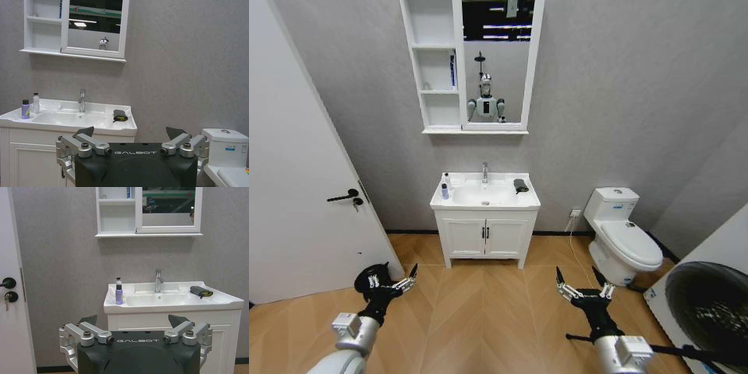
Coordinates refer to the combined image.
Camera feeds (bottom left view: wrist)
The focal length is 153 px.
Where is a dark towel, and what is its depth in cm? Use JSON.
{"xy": [200, 290], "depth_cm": 108.1}
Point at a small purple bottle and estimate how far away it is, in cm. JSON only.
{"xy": [119, 295], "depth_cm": 91.8}
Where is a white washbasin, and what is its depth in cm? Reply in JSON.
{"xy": [171, 305], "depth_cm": 81.6}
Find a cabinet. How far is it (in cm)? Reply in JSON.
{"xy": [116, 214], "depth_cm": 112.6}
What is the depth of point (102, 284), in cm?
123.6
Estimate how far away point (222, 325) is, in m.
0.859
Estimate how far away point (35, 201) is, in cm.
104.7
